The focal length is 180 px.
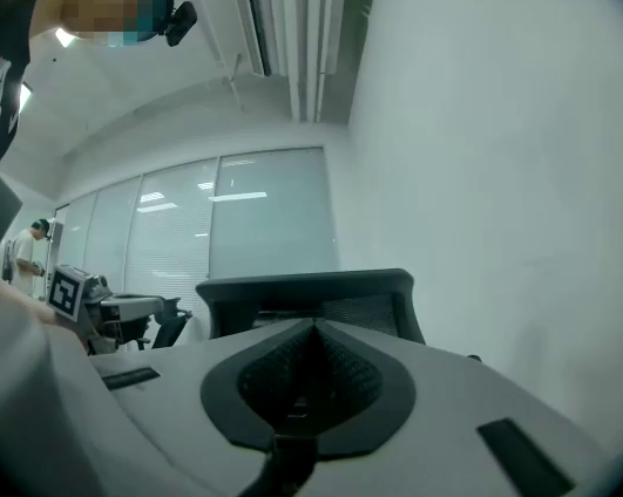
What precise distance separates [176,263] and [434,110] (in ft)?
6.503

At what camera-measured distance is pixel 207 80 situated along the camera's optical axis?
1265 mm

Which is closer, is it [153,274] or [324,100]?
[153,274]

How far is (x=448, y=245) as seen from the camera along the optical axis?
1.733 feet

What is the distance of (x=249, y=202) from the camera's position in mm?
1448

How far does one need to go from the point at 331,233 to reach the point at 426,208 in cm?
87.4

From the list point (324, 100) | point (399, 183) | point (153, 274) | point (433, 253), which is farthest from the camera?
point (324, 100)

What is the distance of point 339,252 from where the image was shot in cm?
141.8

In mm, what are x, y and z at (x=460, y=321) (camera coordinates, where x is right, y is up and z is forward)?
(498, -263, 479)

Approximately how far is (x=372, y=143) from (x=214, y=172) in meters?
1.421

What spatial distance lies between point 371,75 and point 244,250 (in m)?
1.571

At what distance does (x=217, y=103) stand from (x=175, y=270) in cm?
191.4

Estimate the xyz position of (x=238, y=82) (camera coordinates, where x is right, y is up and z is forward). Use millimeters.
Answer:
(-869, 1895, 1445)

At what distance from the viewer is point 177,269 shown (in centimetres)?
136.0

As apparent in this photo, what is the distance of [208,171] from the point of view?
1468mm

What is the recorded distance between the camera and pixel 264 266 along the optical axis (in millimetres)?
1396

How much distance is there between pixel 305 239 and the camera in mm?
1432

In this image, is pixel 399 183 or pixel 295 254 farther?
pixel 295 254

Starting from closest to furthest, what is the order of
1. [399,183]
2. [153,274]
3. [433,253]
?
[433,253] → [399,183] → [153,274]

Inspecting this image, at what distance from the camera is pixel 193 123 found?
151.9cm

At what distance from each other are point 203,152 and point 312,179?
3.849 feet

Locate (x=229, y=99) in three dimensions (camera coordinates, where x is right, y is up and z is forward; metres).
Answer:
(-0.998, 1.743, 1.552)

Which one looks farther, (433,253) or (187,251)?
(187,251)
